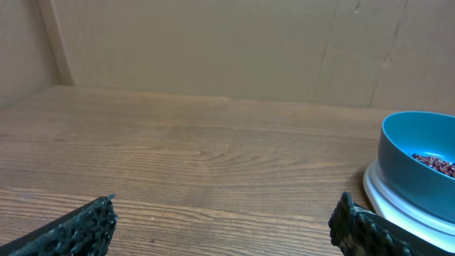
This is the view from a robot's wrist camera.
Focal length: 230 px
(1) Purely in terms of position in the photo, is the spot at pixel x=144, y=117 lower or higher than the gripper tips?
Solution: In the photo, the spot at pixel x=144, y=117 appears higher than the gripper tips.
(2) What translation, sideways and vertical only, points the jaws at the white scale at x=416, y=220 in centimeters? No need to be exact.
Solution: Approximately 22 cm right and 14 cm down.
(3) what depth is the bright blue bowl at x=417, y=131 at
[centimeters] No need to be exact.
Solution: It's roughly 34 cm from the lens.
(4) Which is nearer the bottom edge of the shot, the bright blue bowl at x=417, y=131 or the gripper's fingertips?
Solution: The gripper's fingertips are closer to the bottom edge than the bright blue bowl at x=417, y=131.
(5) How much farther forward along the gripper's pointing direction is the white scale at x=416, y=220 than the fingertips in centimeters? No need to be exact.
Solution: Estimated 12 cm.
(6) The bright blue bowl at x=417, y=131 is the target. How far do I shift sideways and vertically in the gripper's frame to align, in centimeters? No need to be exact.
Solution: You'd move 28 cm right and 8 cm down.
